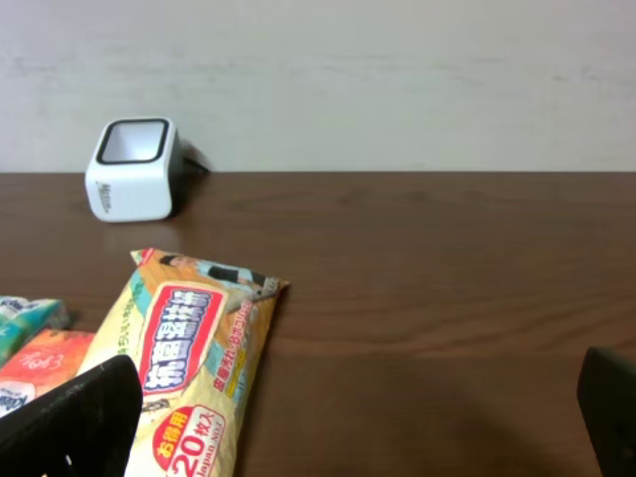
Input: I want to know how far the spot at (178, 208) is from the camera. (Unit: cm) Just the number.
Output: 54
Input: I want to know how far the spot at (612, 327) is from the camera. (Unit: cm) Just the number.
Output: 33
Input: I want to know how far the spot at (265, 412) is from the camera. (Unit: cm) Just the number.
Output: 28
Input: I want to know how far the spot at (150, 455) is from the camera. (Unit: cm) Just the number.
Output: 22
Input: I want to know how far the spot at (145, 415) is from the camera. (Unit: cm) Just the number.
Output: 24
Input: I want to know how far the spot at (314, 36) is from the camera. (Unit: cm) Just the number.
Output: 52
